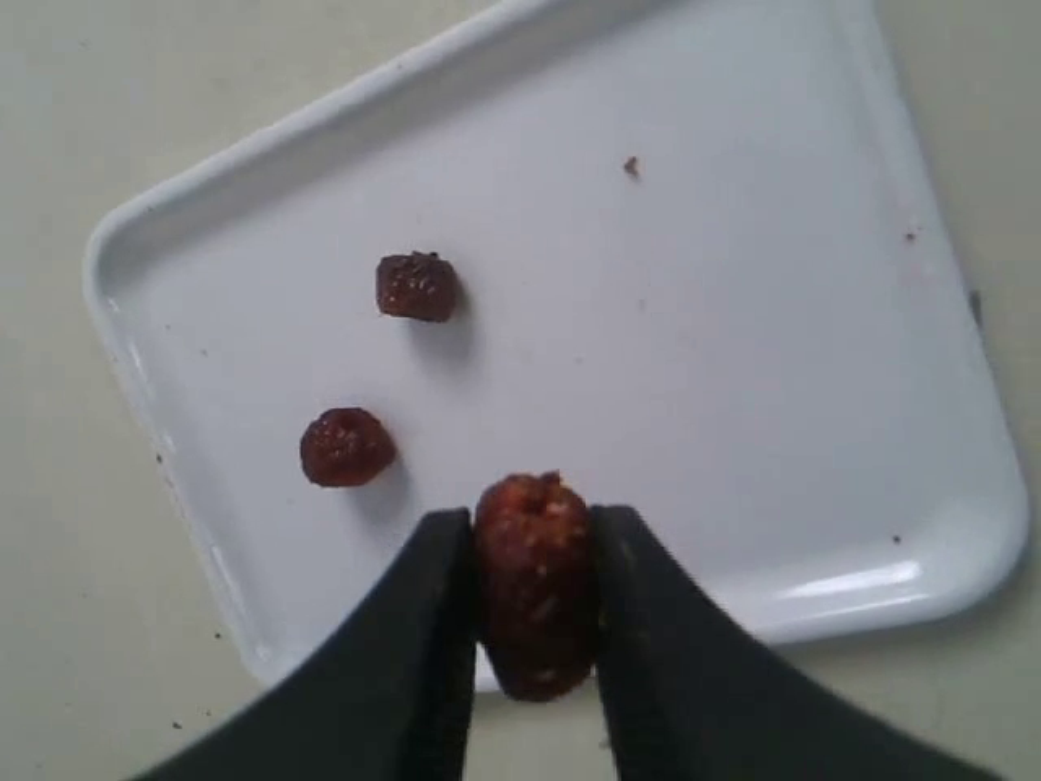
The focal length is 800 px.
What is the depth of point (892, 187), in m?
0.201
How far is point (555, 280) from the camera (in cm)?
23.7
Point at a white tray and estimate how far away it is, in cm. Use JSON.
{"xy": [732, 337], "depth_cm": 22.4}
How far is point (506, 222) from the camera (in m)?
0.237
